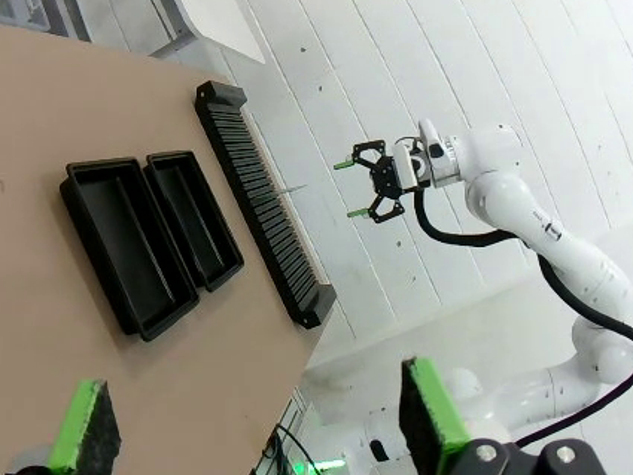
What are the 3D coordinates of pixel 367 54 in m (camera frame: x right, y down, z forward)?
(0.205, -0.711, 2.018)

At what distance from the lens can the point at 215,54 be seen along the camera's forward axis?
213.5 cm

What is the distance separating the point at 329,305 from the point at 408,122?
118.1cm

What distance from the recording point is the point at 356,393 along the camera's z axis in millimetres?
2228

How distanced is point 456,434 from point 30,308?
39.9 centimetres

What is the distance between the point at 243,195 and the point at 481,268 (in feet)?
4.536

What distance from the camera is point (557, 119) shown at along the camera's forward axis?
6.253 ft

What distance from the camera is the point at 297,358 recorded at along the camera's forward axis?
91.1 centimetres

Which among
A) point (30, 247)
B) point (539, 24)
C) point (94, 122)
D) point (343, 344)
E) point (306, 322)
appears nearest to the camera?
point (30, 247)

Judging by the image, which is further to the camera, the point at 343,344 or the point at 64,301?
the point at 343,344

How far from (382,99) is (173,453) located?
1753 mm

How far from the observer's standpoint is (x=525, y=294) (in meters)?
2.027

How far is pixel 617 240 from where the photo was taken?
1920 millimetres

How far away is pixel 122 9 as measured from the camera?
88.41 inches

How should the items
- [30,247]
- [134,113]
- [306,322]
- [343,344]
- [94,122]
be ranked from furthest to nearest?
[343,344], [306,322], [134,113], [94,122], [30,247]

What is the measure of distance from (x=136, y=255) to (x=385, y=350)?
67.87 inches

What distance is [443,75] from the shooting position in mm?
1973

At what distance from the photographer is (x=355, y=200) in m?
2.121

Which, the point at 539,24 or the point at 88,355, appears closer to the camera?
the point at 88,355

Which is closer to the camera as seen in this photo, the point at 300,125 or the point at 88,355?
the point at 88,355

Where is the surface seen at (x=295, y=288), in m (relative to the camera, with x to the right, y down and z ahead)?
(-0.037, 0.092, 0.977)

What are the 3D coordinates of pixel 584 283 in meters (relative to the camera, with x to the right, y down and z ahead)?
(0.473, 0.084, 0.871)

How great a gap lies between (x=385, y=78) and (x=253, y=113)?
551 mm
